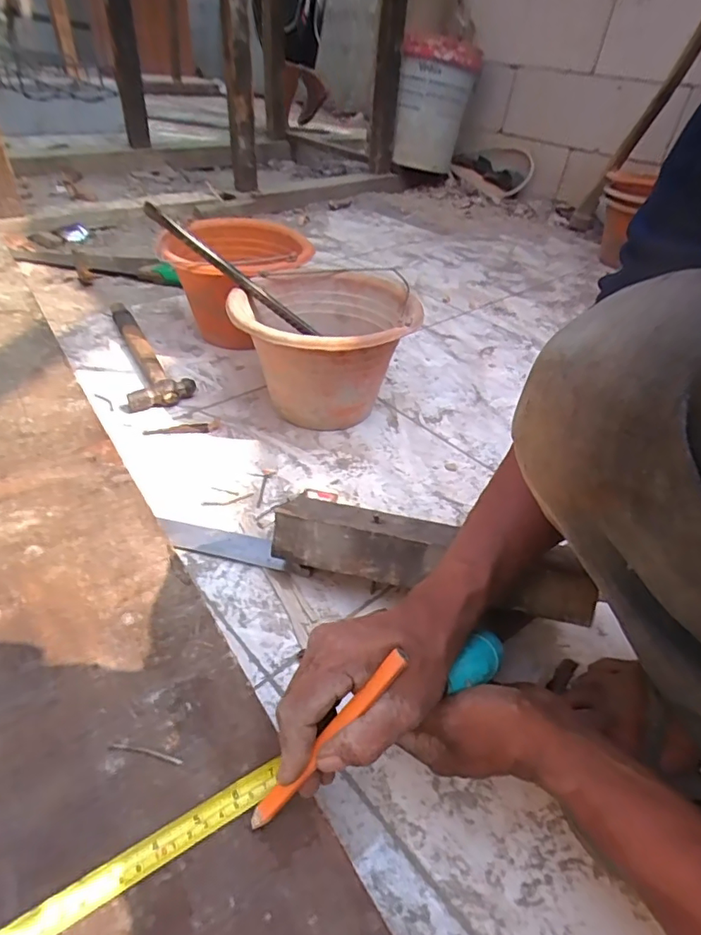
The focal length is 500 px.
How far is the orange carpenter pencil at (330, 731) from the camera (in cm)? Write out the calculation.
Edges: (403, 654), (252, 827)
True span across the view ≈ 13.6 cm
Span in the image = sqrt((403 - 252)^2 + (827 - 654)^2) = 230 px
Distance from the camera = focal length * true span / span in the image = 500 * 13.6 / 230 = 29.6 cm
